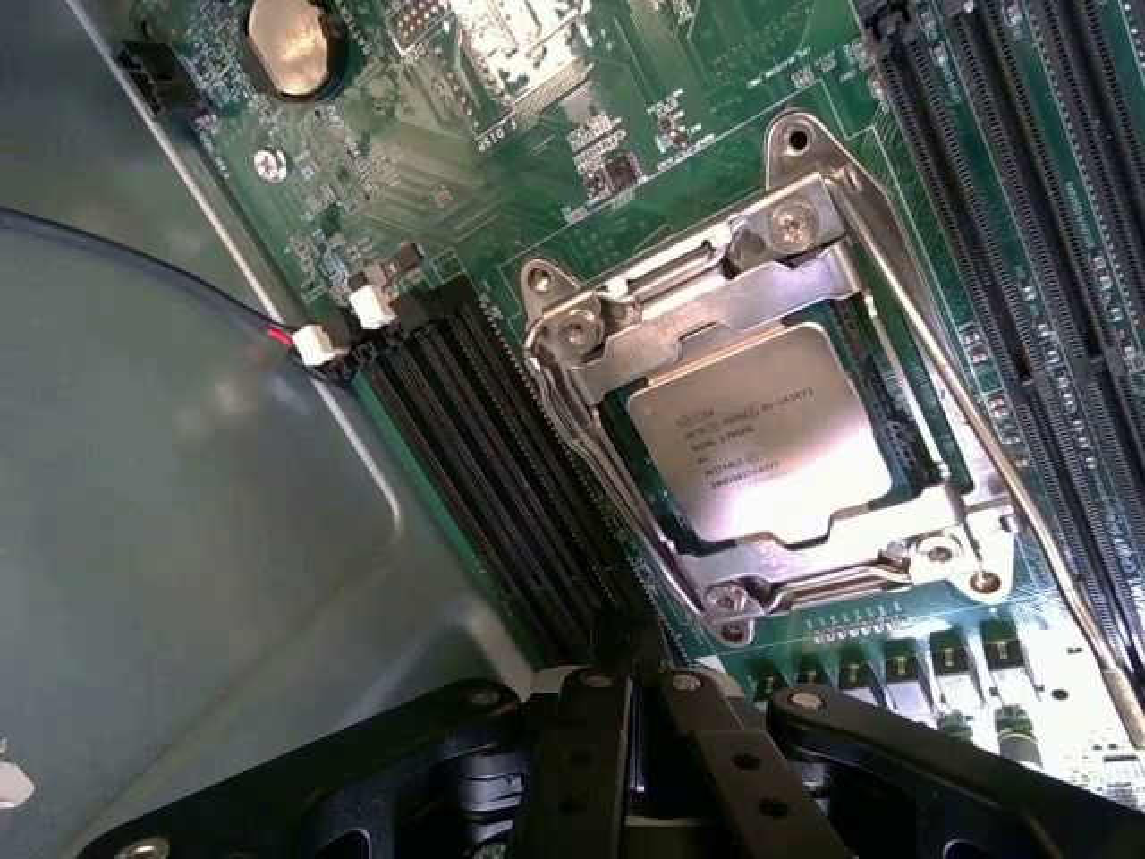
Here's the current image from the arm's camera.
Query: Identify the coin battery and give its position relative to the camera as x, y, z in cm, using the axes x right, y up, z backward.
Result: [-5.7, 8.1, -14.3]
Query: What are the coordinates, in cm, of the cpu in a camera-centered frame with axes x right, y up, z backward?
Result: [3.8, 0.0, -14.0]
